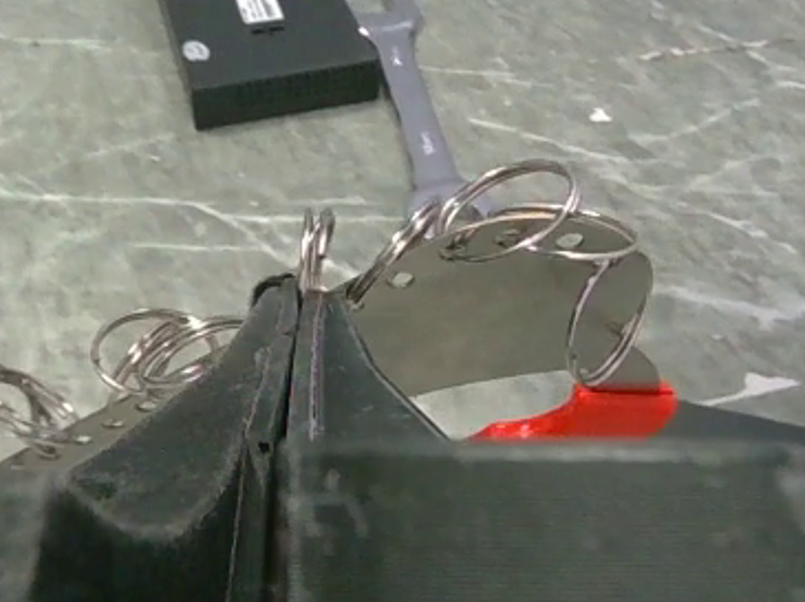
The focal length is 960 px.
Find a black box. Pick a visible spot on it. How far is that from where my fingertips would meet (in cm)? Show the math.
Where the fingertips would meet: pixel (308, 314), depth ≈ 14.9 cm
Black box: pixel (272, 54), depth ≈ 50.3 cm
Ahead = object depth - fingertip depth = 50.3 - 14.9 = 35.4 cm
Right of the fingertips ≈ -3.3 cm
Down from the fingertips ≈ -9.2 cm
Distance = sqrt(ahead^2 + right^2 + down^2) = sqrt(35.4^2 + (-3.3)^2 + (-9.2)^2) = 36.7 cm
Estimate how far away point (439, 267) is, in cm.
15.1
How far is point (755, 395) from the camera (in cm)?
36.9
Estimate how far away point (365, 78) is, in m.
0.504
